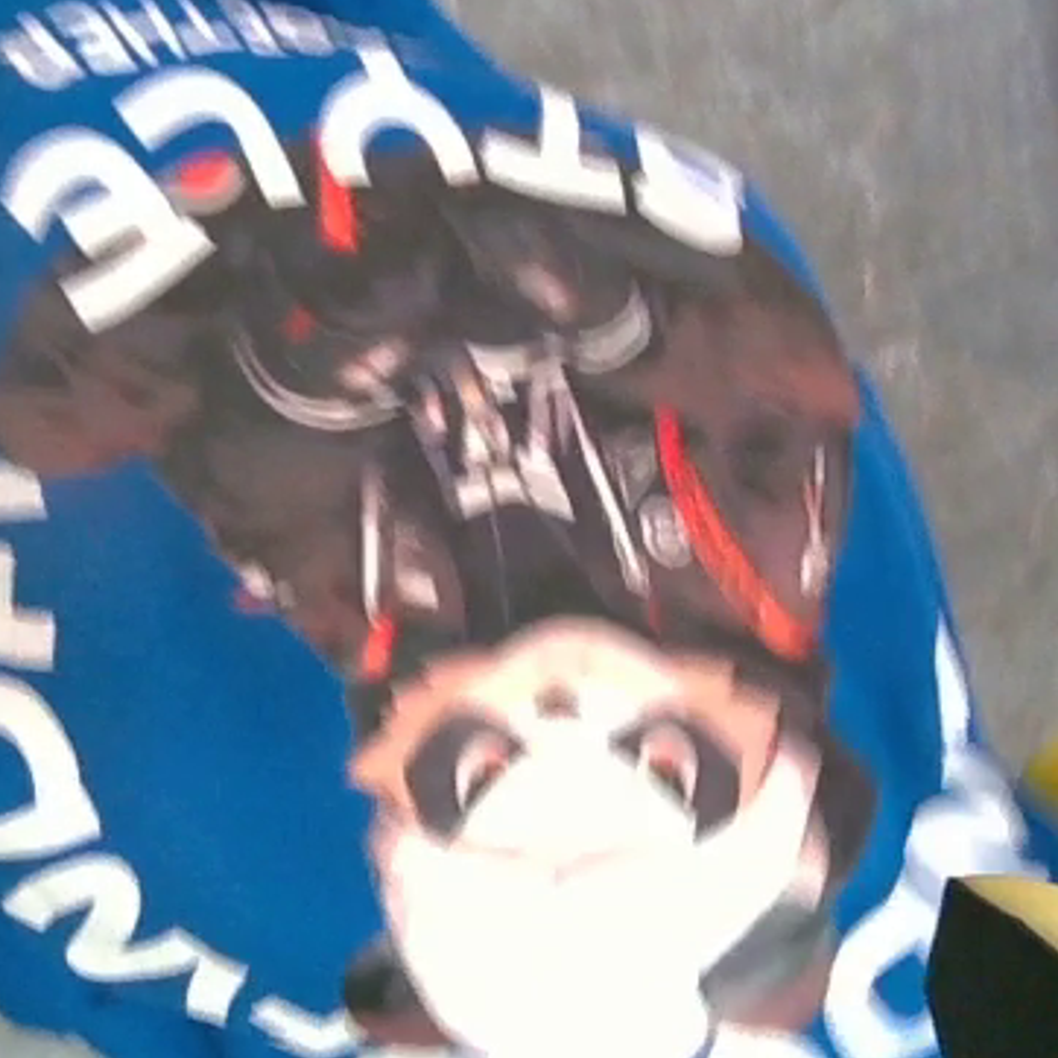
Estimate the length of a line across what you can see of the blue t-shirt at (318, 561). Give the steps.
Physical size ~ 21.5 cm
Opposite edges: (34, 1023), (595, 112)
Apparent size = sqrt((595 - 34)**2 + (1023 - 112)**2) = 1070 px
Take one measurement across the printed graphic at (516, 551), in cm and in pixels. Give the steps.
Physical size ~ 17.0 cm
Opposite edges: (298, 204), (811, 1022)
Apparent size = sqrt((811 - 298)**2 + (1022 - 204)**2) = 966 px
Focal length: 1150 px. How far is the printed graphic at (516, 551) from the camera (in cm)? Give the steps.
Distance from the camera = focal length * physical size / apparent size = 1150 * 17.0 / 966 = 20.2 cm
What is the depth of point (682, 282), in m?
0.24
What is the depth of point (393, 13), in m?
0.29
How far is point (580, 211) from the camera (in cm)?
23.5
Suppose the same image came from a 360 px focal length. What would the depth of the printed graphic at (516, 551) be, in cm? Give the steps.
Distance from the camera = focal length * physical size / apparent size = 360 * 17.0 / 966 = 6.3 cm
